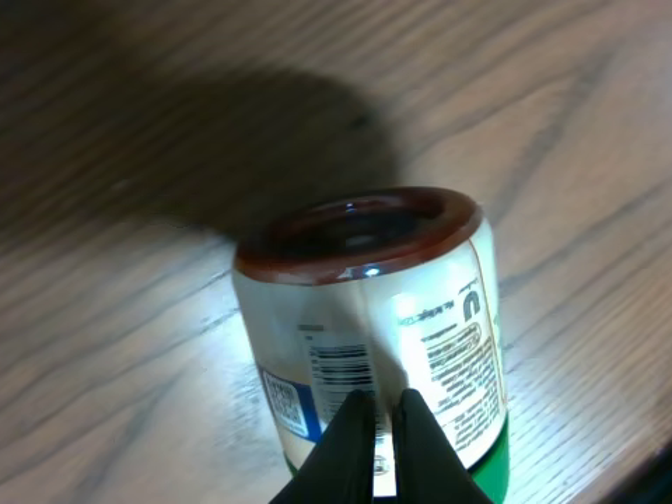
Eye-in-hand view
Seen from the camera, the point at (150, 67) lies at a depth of 0.128 meters.
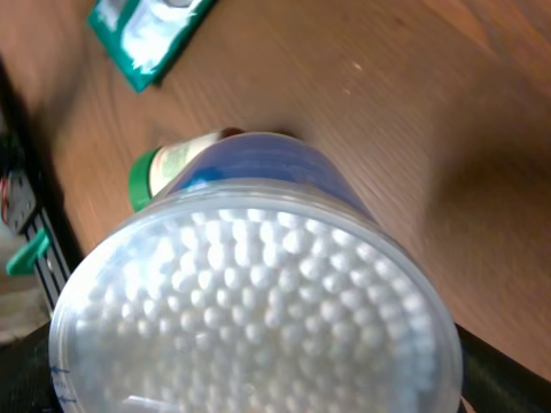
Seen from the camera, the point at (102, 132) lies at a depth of 0.386 meters.
